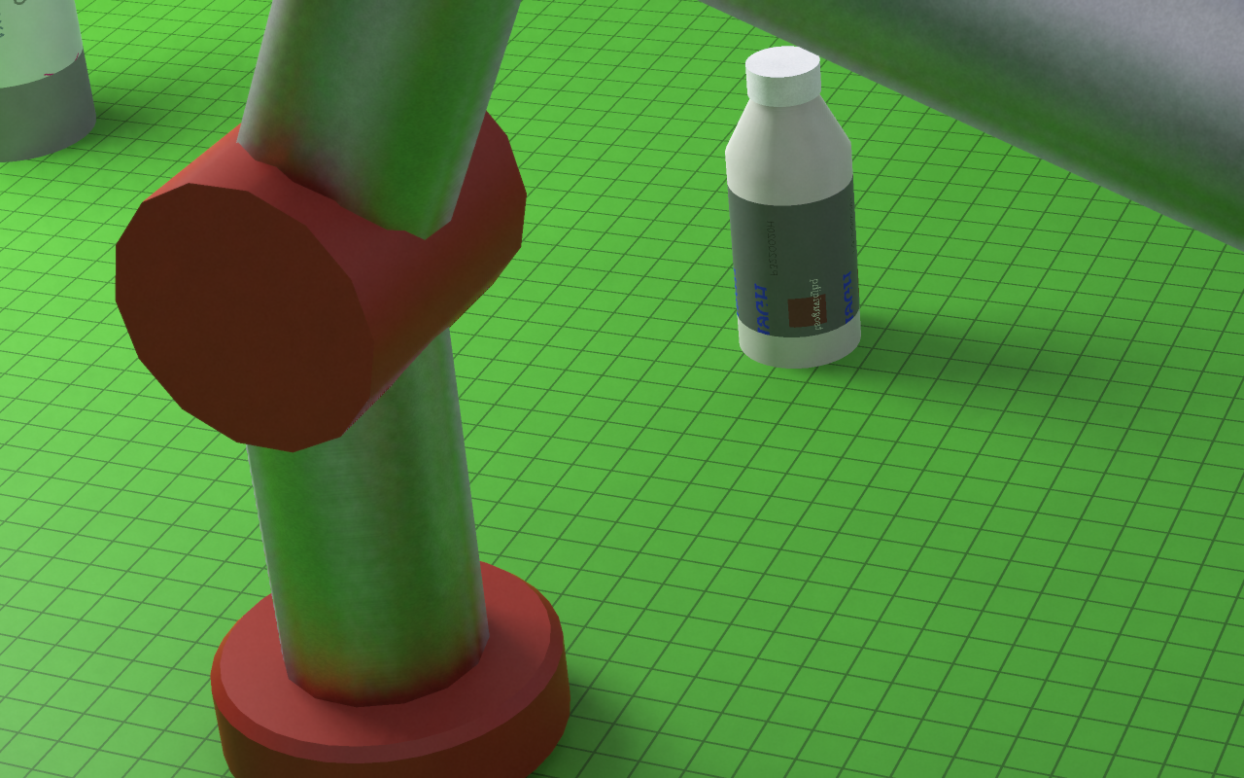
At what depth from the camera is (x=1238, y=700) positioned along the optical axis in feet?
3.401

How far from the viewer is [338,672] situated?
101.2 centimetres

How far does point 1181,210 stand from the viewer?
76.1 cm

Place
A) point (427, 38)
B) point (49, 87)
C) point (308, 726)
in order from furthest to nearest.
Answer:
point (49, 87) > point (308, 726) > point (427, 38)

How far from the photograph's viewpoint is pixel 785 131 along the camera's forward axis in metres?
1.211

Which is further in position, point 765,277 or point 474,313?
point 474,313

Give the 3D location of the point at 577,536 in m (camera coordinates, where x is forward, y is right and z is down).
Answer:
(1.161, -0.017, 0.057)

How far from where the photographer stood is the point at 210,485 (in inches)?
47.87

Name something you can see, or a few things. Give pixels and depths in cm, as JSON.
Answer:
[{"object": "bottle", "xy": [792, 217], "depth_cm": 122.1}]

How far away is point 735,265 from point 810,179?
59mm

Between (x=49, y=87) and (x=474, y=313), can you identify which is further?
(x=49, y=87)

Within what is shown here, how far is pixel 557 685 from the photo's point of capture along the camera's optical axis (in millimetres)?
1035

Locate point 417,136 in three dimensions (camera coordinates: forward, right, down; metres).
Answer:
(0.899, -0.061, -0.075)

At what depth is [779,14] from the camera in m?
0.795

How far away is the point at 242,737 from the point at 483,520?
187mm

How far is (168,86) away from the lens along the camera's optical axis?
1561 mm

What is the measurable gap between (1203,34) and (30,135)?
872 millimetres

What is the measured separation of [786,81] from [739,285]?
0.318ft
